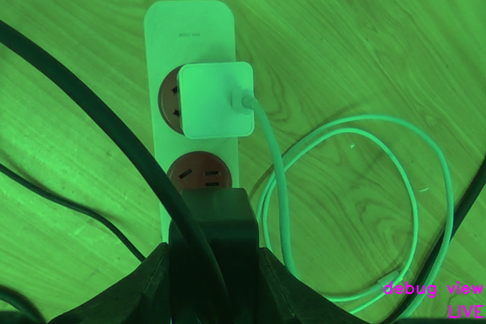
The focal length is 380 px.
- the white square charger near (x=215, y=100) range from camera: 16.4cm
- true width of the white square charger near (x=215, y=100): 2.7cm
